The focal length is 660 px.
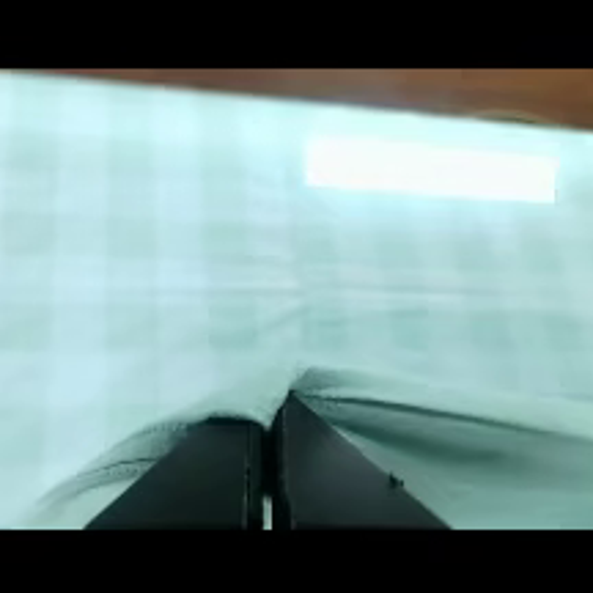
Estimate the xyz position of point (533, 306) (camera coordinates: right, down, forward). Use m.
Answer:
(0.215, 0.009, 0.604)

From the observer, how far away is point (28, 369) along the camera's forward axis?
459 millimetres

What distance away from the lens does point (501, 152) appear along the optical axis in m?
0.67

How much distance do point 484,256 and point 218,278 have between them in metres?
0.25

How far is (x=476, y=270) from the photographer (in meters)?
0.61

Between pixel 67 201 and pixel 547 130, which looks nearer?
pixel 67 201

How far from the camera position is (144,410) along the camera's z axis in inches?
18.36

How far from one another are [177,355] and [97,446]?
0.09 meters

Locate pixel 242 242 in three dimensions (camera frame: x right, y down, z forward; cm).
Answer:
(-4.5, -4.5, 55.0)

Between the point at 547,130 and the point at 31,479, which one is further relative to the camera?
the point at 547,130

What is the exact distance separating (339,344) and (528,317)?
7.31 inches

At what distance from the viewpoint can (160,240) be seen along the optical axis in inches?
20.58

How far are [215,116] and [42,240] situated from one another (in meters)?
0.19

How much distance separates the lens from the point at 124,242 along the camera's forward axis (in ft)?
1.68

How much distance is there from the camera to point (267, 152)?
0.59m

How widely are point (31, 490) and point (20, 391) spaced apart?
0.224 feet

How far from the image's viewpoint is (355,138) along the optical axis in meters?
0.63

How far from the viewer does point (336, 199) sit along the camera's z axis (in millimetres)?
595

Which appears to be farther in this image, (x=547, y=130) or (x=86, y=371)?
(x=547, y=130)

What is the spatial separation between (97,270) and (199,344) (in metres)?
0.10

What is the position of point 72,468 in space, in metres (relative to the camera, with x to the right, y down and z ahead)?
(-0.151, 0.116, 0.438)
